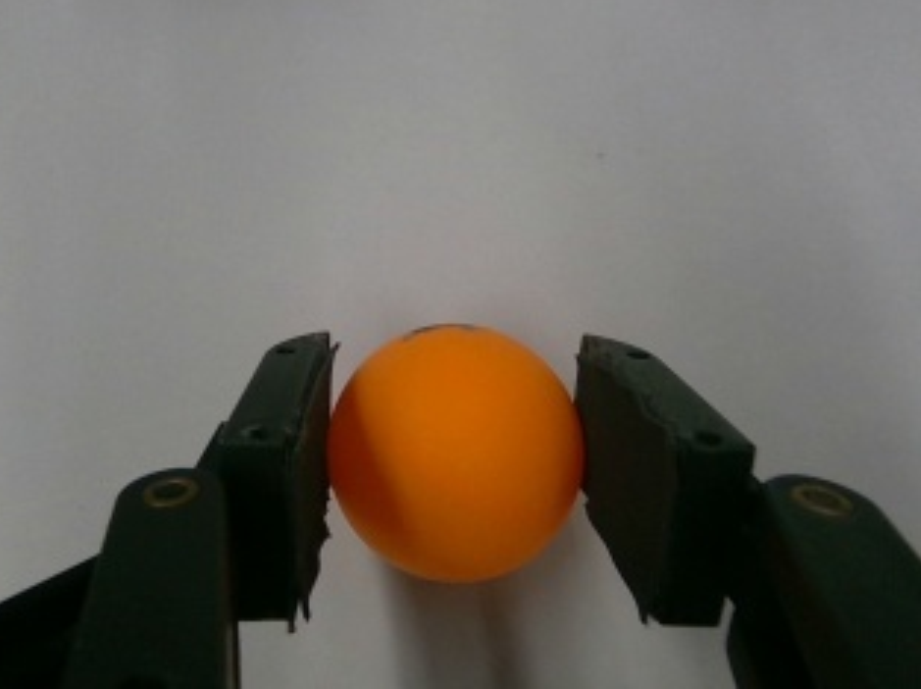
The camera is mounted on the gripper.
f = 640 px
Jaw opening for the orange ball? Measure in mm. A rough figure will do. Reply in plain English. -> A grasp on the orange ball requires a jaw opening of about 32 mm.
